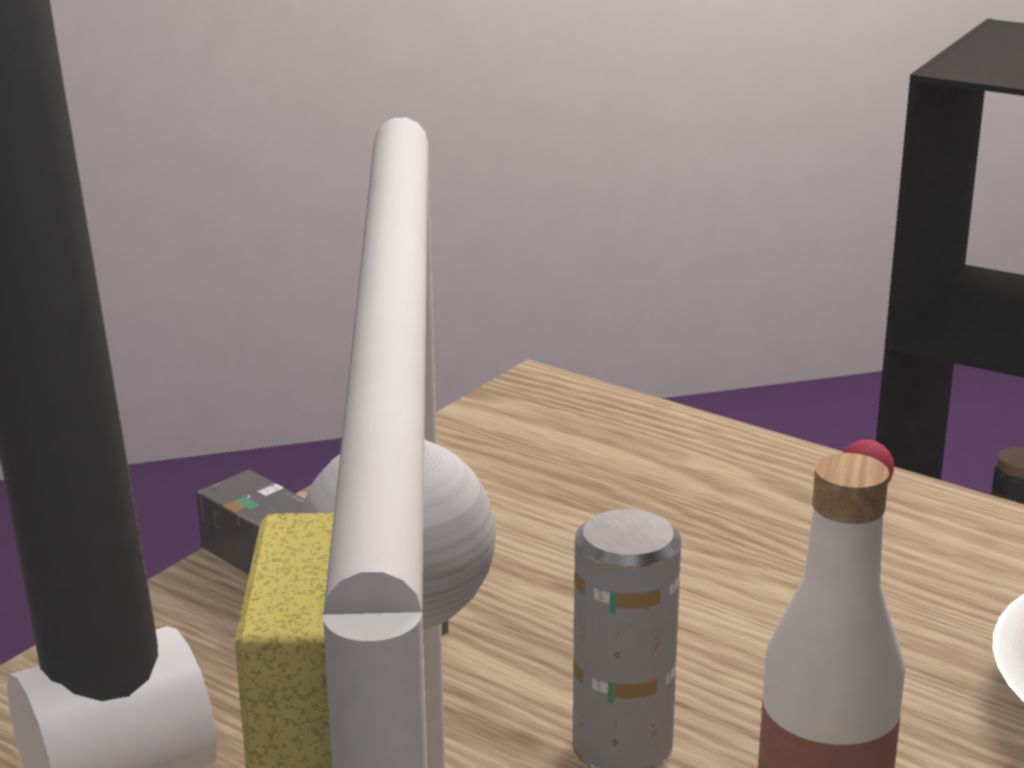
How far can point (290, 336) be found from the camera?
3.088 m

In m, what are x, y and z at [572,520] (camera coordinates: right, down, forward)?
(0.040, 0.090, 1.141)

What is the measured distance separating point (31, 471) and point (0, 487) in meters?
2.426

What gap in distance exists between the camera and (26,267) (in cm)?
68.9

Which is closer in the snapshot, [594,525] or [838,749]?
[838,749]

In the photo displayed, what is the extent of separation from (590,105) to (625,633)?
2285 mm

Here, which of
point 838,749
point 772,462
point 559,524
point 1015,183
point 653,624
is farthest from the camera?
point 1015,183

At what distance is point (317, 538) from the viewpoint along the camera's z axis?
44.4 centimetres

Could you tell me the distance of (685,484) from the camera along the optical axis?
3.888 feet

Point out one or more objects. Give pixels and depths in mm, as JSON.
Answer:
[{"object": "bottle", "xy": [836, 635], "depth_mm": 724}]

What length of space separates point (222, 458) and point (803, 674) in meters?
2.481

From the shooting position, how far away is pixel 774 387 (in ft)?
11.102

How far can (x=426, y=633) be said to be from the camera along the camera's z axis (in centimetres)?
80.3

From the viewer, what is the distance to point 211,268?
9.833 ft

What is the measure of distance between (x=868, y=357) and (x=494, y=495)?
2371 millimetres

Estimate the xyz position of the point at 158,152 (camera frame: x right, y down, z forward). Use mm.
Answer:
(-589, -386, 2889)

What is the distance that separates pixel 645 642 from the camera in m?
0.860

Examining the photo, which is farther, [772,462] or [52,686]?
[772,462]
